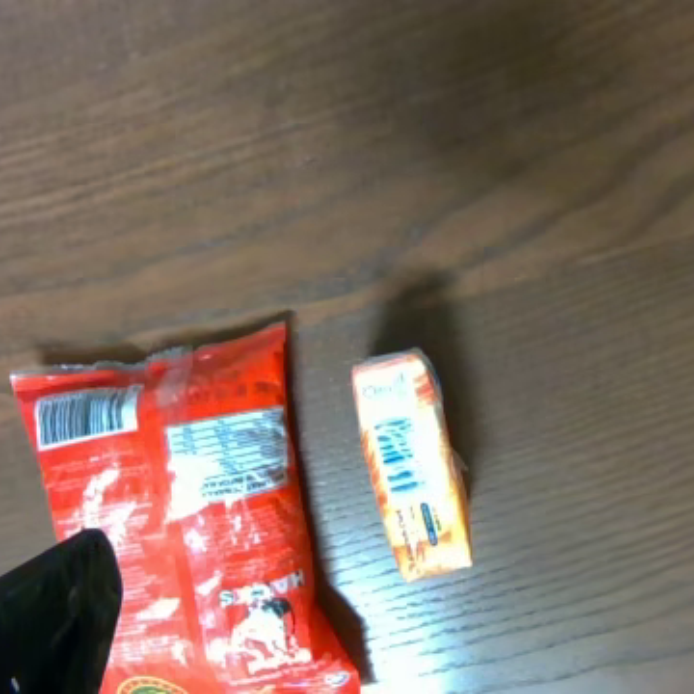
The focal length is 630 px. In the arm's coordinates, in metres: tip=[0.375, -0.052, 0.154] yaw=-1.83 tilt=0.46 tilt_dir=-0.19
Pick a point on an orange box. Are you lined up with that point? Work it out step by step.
Orange box: pixel (407, 450)
Spot straight below the gripper: (429, 460)
Error right in the image ≈ -0.007 m
Error up in the image ≈ 0.003 m
Image right, in the arm's axes = (cos(yaw), sin(yaw)) = (cos(-1.83), sin(-1.83)) = (-0.256, -0.967)
Image up, in the arm's axes = (-sin(yaw), cos(yaw)) = (0.967, -0.256)
Move = error right × image right + error up × image up = -0.007 × (-0.256, -0.967) + 0.003 × (0.967, -0.256) = (0.005, 0.006) m
New position = tip + move = (0.375, -0.052) + (0.005, 0.006) = (0.380, -0.046) m
Length of the move = √(0.005² + 0.006²) = 0.008 m
Lined up (within 0.02 m)? 0.008 < 0.02, so yes
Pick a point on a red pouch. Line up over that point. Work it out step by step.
Red pouch: pixel (159, 432)
Spot straight below the gripper: (429, 460)
Error right in the image ≈ -0.101 m
Error up in the image ≈ 0.006 m
Image right, in the arm's axes = (cos(yaw), sin(yaw)) = (cos(-1.83), sin(-1.83)) = (-0.256, -0.967)
Image up, in the arm's axes = (-sin(yaw), cos(yaw)) = (0.967, -0.256)
Move = error right × image right + error up × image up = -0.101 × (-0.256, -0.967) + 0.006 × (0.967, -0.256) = (0.032, 0.096) m
New position = tip + move = (0.375, -0.052) + (0.032, 0.096) = (0.407, 0.044) m
Length of the move = √(0.032² + 0.096²) = 0.101 m
Lined up to begin with (within 0.02 m)? 0.101 ≥ 0.02, so no
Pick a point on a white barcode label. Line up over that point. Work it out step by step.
White barcode label: pixel (81, 415)
Spot straight below the gripper: (429, 460)
Error right in the image ≈ -0.131 m
Error up in the image ≈ 0.012 m
Image right, in the arm's axes = (cos(yaw), sin(yaw)) = (cos(-1.83), sin(-1.83)) = (-0.256, -0.967)
Image up, in the arm's axes = (-sin(yaw), cos(yaw)) = (0.967, -0.256)
Move = error right × image right + error up × image up = -0.131 × (-0.256, -0.967) + 0.012 × (0.967, -0.256) = (0.045, 0.124) m
New position = tip + move = (0.375, -0.052) + (0.045, 0.124) = (0.420, 0.072) m
Length of the move = √(0.045² + 0.124²) = 0.132 m
Lined up to begin with (within 0.02 m)? 0.132 ≥ 0.02, so no
